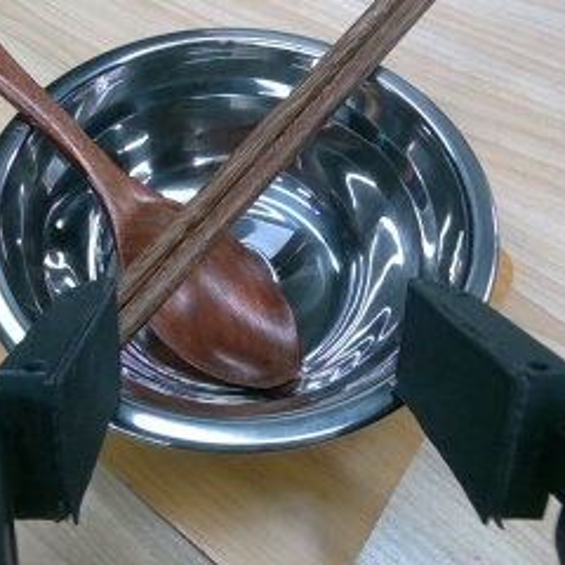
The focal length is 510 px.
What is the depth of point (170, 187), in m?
0.18
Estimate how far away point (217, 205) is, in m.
0.12
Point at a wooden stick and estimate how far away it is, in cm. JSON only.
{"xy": [158, 271], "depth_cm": 11.2}
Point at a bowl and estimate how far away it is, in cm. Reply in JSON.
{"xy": [373, 217], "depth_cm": 16.0}
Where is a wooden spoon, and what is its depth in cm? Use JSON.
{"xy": [224, 321], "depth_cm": 14.3}
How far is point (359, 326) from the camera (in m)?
0.15
